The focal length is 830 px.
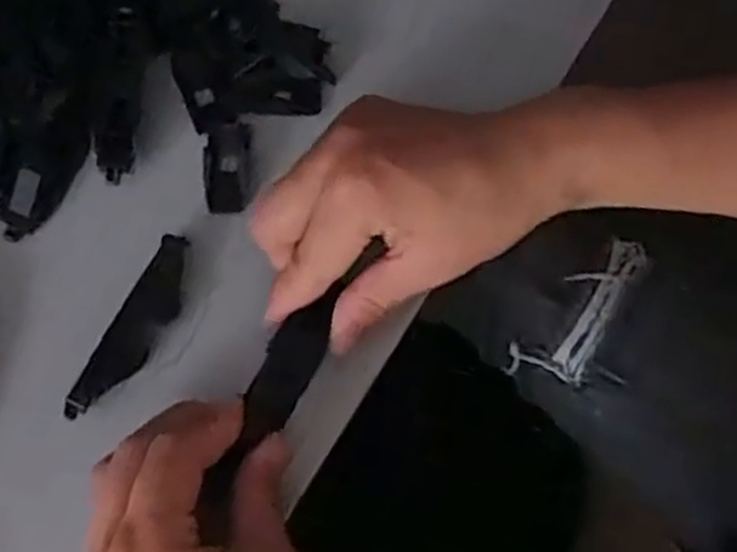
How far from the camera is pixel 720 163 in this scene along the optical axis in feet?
1.056

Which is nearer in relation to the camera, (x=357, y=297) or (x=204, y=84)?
(x=357, y=297)

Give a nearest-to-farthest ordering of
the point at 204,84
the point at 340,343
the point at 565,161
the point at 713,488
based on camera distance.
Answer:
the point at 565,161 < the point at 340,343 < the point at 204,84 < the point at 713,488

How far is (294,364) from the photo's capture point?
1.069 ft

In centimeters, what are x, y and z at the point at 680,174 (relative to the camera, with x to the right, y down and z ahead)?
(11.9, -3.9, 31.7)

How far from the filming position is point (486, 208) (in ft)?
0.976

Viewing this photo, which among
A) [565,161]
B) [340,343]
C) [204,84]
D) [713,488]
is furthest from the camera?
[713,488]

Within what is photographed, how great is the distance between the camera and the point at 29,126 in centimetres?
34.3

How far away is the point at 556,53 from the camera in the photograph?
38.2 centimetres

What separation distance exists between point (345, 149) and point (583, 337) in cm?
22.1

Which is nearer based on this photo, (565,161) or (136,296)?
(565,161)

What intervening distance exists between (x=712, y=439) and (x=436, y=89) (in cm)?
23.2

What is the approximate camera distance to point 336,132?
0.295 metres

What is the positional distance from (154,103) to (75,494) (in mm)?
167

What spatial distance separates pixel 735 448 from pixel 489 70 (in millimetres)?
231

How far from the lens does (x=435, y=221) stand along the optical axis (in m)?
0.294

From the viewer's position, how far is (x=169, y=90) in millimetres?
364

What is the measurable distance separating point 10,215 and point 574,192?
23.2 centimetres

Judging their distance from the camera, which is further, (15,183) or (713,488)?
(713,488)

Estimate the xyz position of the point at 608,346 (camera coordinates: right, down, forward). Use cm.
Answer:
(12.9, 3.7, 45.3)

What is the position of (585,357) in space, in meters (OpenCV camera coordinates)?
(0.118, 0.043, 0.456)

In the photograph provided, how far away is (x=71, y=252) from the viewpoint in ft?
1.153

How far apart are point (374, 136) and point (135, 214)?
0.120 metres
